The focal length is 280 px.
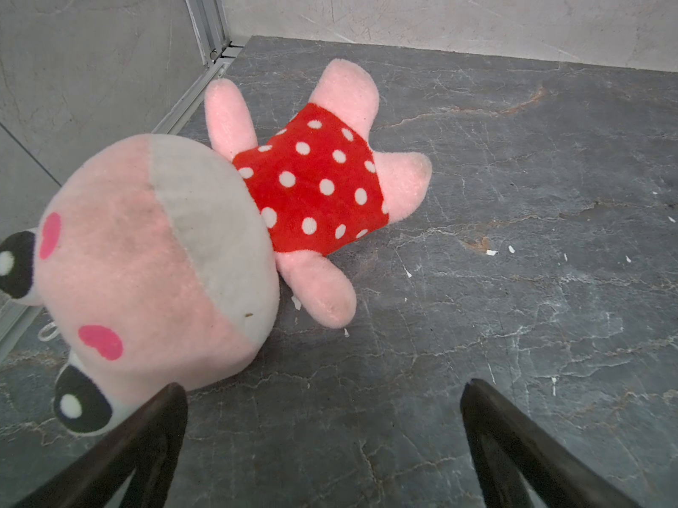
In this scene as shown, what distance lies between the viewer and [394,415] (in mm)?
142

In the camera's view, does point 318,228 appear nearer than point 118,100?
Yes

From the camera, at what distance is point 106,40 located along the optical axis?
0.836ft

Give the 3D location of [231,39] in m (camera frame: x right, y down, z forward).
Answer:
(-0.147, -0.275, 0.371)

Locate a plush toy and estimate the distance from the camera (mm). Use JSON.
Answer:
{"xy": [157, 273], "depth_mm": 101}

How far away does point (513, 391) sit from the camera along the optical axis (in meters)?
0.150

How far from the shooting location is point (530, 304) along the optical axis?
175 mm

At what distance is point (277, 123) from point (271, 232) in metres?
0.169

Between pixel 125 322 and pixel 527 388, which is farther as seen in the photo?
pixel 527 388

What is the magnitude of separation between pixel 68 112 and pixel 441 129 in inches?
13.07

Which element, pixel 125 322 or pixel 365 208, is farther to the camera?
pixel 365 208

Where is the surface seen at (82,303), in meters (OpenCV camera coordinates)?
(-0.090, 0.016, 0.096)

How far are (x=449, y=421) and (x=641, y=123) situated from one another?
32.0cm

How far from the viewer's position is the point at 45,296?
0.316 ft

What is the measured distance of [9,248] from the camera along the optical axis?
113mm

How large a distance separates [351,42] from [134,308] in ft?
1.261

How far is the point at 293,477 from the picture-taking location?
12.8 centimetres

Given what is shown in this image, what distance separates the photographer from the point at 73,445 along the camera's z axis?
0.130m
